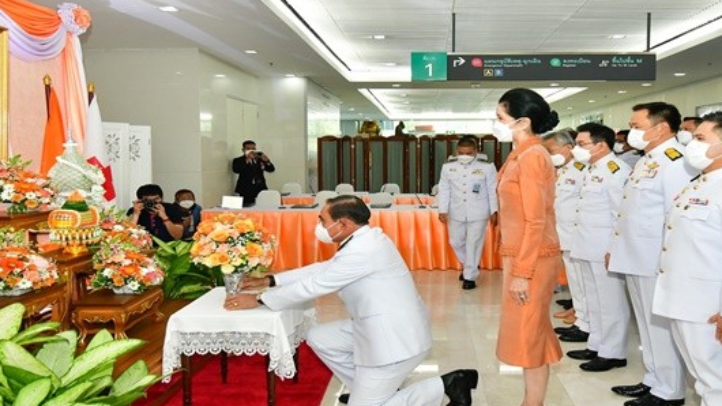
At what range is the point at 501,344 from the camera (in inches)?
137

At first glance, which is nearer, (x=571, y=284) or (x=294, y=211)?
(x=571, y=284)

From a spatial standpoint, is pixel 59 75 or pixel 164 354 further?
pixel 59 75

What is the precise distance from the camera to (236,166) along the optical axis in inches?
488

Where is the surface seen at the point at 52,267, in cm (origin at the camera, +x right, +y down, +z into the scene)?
(-166, 35, 420)

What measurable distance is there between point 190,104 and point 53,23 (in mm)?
4184

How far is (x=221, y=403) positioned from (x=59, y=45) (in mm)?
4312

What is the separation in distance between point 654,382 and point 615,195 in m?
1.40

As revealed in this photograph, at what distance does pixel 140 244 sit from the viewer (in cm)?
477

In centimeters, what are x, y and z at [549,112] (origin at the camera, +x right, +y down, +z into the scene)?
(90, -43, 349)

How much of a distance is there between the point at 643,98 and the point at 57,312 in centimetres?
1788

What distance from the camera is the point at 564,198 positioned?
594 cm

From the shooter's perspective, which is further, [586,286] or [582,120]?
[582,120]

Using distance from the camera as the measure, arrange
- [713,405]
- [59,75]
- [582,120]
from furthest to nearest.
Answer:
1. [582,120]
2. [59,75]
3. [713,405]

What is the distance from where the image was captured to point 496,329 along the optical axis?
5994 millimetres

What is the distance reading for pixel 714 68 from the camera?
1248 cm

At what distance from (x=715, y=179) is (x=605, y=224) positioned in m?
1.90

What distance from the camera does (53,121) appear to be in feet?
23.6

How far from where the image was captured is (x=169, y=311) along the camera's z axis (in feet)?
16.4

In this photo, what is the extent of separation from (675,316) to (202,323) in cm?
227

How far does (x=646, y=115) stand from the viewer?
4224 mm

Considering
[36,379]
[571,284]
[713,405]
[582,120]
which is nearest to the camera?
[36,379]

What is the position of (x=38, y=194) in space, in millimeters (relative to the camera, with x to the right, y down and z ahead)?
(-1992, -55, 4829)
